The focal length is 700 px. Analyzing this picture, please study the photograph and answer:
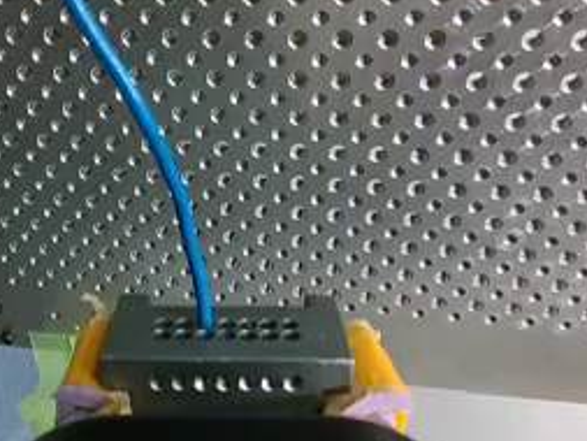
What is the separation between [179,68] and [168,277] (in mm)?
144

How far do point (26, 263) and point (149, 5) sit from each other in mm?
201

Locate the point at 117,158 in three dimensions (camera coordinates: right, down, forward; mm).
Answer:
(-97, -34, 376)

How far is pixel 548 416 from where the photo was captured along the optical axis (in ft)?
1.550

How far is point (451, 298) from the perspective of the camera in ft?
1.358

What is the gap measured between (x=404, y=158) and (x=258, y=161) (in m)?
0.074

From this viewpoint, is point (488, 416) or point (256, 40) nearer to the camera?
point (256, 40)

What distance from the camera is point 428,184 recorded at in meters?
0.366

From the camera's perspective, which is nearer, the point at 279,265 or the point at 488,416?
the point at 279,265

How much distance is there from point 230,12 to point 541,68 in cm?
14.0

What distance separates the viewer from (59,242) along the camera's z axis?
16.56 inches

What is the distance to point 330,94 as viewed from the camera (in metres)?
0.340

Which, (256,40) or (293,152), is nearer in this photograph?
(256,40)

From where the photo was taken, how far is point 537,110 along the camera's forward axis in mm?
335

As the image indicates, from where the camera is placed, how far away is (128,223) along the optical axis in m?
0.405

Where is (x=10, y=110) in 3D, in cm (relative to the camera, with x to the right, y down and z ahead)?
(-15.1, -5.9, 36.3)

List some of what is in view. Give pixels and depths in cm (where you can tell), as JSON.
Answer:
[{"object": "black connector", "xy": [223, 342], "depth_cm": 11.9}, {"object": "blue cable", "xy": [154, 142]}, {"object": "perforated table", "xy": [476, 149], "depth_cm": 35.1}]

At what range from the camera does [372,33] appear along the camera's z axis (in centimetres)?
31.9
